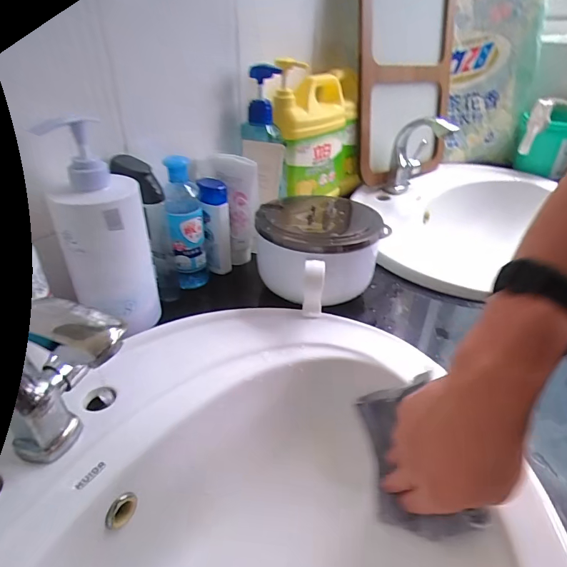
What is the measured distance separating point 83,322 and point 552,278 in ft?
0.97

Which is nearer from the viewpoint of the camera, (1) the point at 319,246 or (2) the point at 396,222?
(1) the point at 319,246

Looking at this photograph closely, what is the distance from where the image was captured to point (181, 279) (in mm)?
538

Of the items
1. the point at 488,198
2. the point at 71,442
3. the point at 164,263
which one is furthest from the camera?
the point at 488,198

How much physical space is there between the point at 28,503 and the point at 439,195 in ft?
2.64

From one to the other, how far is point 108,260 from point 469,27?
0.89 meters

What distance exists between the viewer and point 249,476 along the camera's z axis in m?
0.42

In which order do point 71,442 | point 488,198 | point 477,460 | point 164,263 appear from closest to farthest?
point 477,460 < point 71,442 < point 164,263 < point 488,198

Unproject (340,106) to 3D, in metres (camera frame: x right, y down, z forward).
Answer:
(0.094, -0.292, 0.680)

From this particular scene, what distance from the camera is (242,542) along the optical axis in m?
0.39

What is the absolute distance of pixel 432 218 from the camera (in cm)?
81.3

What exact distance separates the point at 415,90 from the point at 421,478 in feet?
2.50

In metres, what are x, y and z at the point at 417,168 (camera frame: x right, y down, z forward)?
(0.269, -0.231, 0.827)

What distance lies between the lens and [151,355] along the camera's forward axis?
1.354ft

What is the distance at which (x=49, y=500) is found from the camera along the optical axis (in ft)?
1.01

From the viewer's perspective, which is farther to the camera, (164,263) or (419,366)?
(164,263)

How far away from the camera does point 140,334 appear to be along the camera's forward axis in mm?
428

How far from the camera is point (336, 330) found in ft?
1.50

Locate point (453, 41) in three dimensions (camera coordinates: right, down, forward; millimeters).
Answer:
(360, -513, 873)

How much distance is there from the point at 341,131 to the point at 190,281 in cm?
36.1

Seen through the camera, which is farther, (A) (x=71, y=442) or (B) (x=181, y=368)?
(B) (x=181, y=368)

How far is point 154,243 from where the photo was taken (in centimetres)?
50.3

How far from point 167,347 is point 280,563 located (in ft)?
0.76
